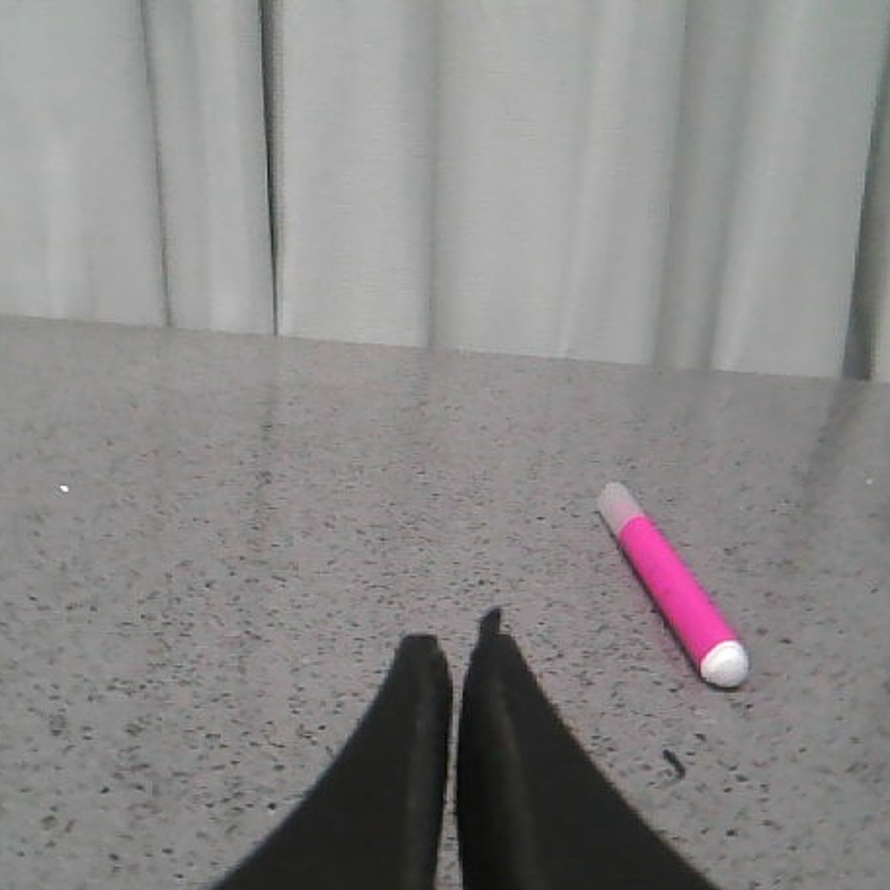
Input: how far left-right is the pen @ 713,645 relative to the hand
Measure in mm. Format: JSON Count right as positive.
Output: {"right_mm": 83}
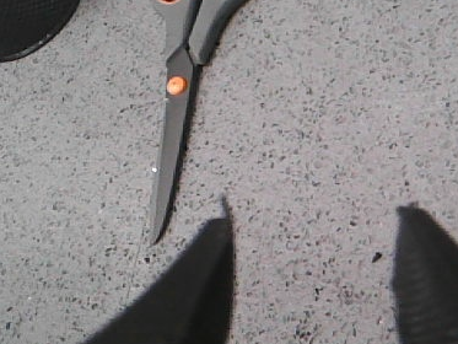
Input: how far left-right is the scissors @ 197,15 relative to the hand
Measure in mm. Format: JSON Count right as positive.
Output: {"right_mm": -64}
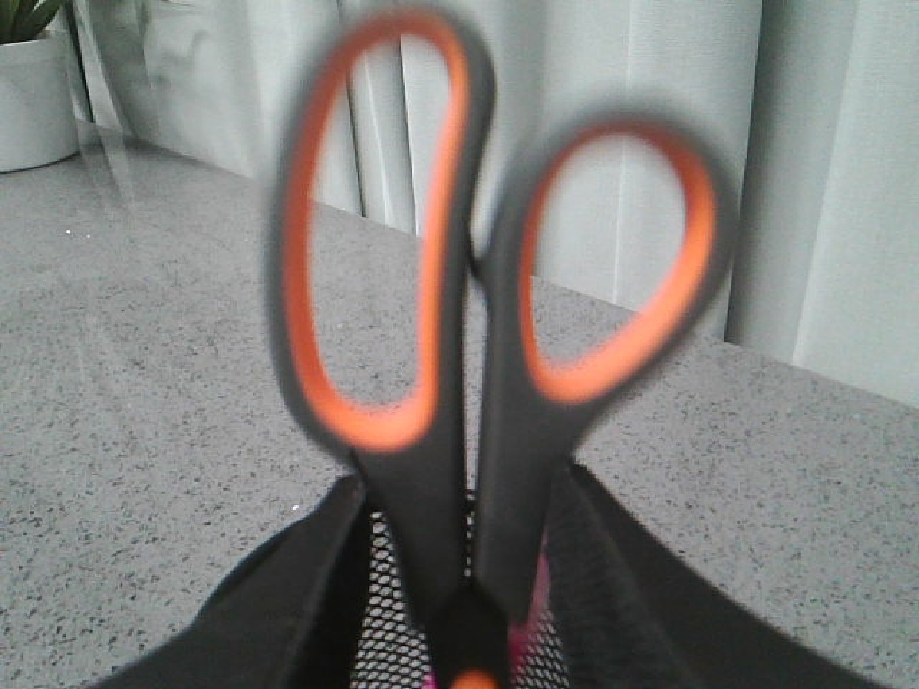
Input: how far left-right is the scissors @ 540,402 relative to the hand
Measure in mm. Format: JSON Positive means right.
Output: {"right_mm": 11}
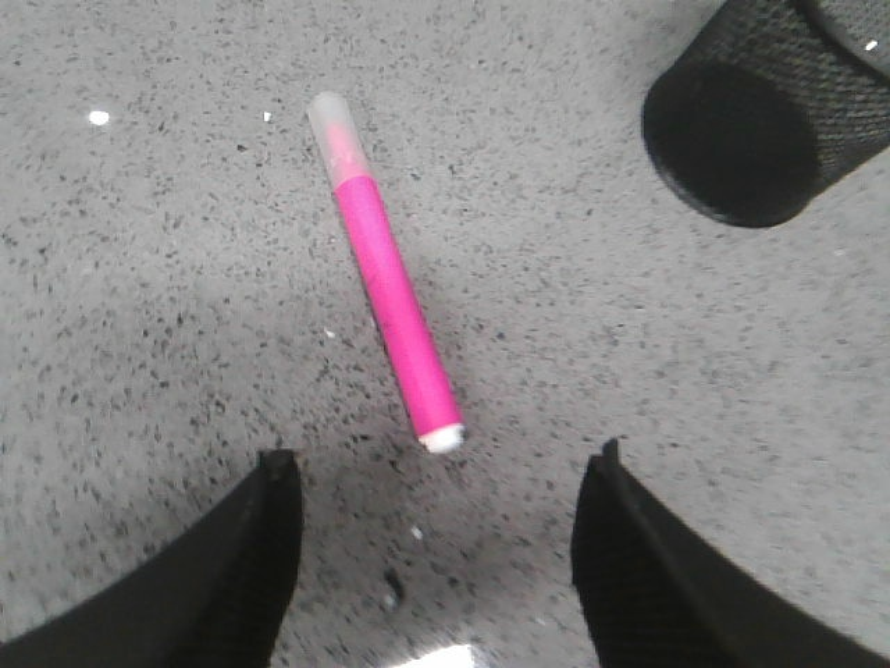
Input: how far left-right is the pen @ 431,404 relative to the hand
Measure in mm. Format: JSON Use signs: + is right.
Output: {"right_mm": -3}
